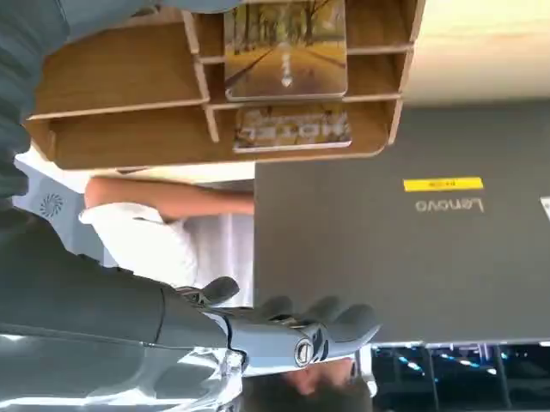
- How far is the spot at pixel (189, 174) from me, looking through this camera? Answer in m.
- 0.576 metres, roughly.
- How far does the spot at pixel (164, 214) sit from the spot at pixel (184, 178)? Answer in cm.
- It's about 6.3 centimetres.
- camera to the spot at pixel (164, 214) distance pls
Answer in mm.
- 582 millimetres from the camera.
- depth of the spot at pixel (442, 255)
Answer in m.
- The depth is 0.304 metres.
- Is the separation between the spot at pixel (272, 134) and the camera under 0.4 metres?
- yes
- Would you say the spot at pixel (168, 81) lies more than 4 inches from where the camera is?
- yes
